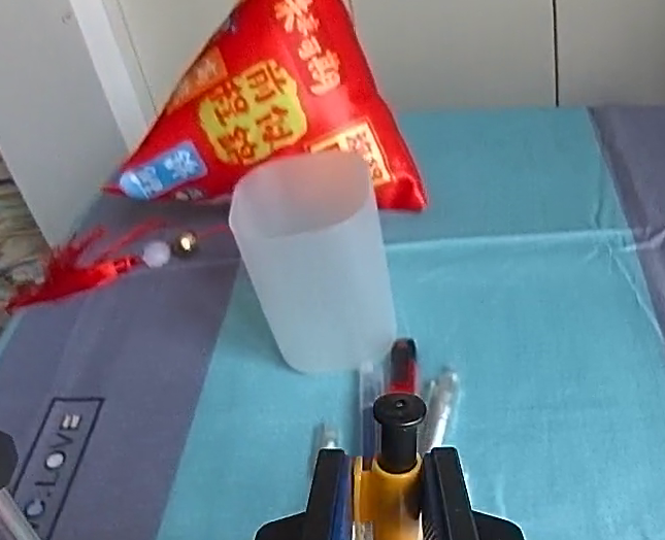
Operator: Which object, the surface at (280,242) or the surface at (487,123), has more distance to the camera?
Robot: The surface at (487,123)
Operator: Tell me if the surface at (100,152) is beyond 63cm from the camera.
Robot: Yes
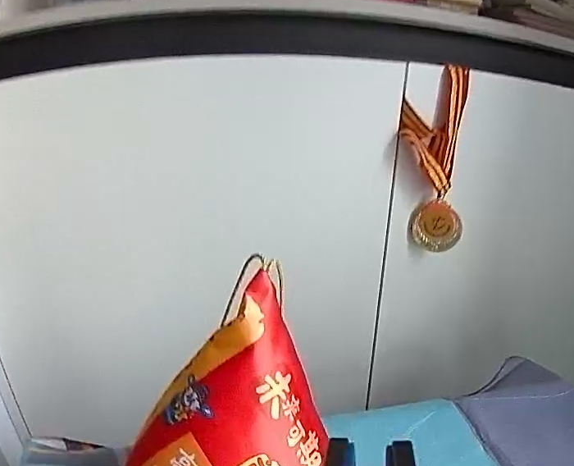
Operator: Which object, the surface at (197,377) or the surface at (530,107), has more distance to the camera?
Robot: The surface at (530,107)
Operator: Tell me if the surface at (232,364) is beyond 40cm from the camera.
Robot: No
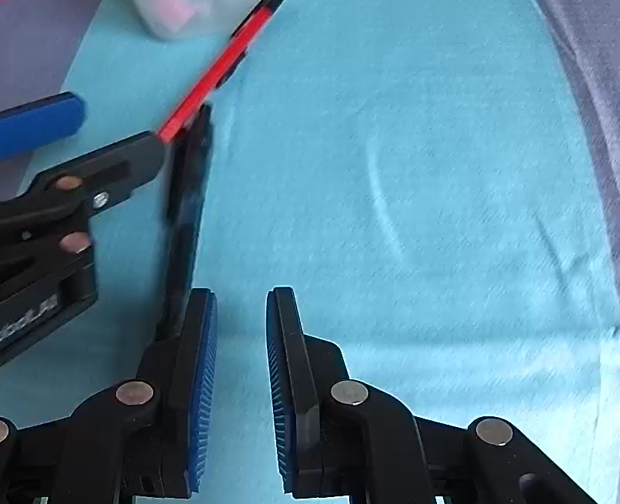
Operator: Which object, the surface at (505,313) or the surface at (588,9), has more distance to the camera?
Robot: The surface at (588,9)
Operator: Tell me if the black pen @ (188,191) is beyond 9cm from the camera.
Robot: Yes
